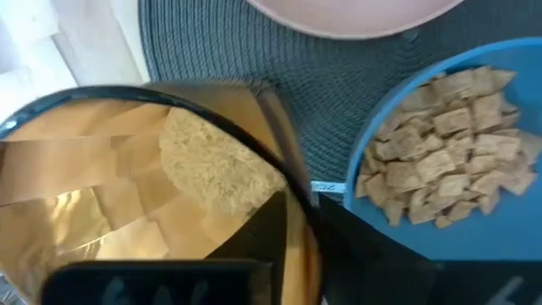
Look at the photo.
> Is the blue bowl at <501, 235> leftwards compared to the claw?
No.
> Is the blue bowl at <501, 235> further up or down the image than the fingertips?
Down.
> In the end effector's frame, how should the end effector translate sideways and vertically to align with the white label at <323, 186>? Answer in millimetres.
31 millimetres to the right, 47 millimetres down.
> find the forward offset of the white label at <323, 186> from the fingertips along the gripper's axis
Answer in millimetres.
109 millimetres.
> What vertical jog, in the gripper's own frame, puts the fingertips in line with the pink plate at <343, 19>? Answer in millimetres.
76 millimetres up.
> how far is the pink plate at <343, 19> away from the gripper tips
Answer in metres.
0.121 metres.
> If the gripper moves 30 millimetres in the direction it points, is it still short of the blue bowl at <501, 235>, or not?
Yes.
